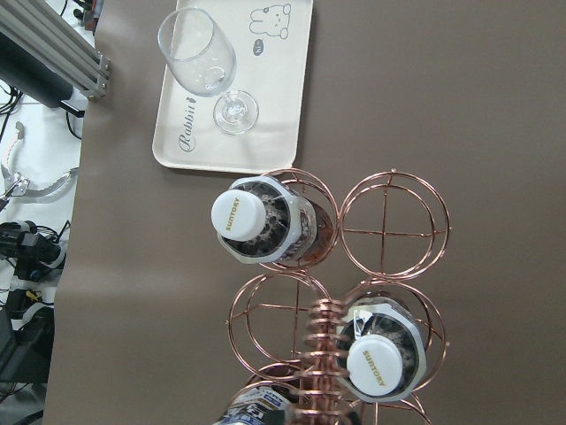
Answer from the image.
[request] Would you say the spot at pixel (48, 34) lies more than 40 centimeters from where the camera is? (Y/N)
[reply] Y
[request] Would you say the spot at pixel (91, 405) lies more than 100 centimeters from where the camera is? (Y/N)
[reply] N
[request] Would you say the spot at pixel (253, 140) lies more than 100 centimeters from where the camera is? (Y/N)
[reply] N
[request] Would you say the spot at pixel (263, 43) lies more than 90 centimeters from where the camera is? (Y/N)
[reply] N
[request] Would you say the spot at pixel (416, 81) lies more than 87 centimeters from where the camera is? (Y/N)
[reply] N
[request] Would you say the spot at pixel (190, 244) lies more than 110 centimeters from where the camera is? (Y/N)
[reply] N
